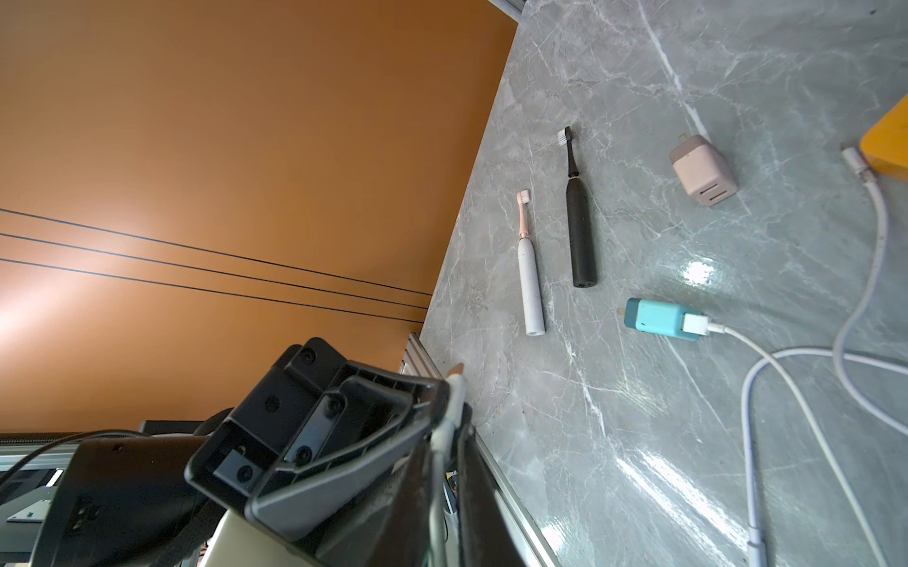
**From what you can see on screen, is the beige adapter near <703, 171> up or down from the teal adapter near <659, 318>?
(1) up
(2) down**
(1) up

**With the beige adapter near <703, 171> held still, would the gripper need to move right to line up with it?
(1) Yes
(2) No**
(1) Yes

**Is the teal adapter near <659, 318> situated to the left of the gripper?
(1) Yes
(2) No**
(2) No

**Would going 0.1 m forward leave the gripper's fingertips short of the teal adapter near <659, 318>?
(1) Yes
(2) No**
(1) Yes

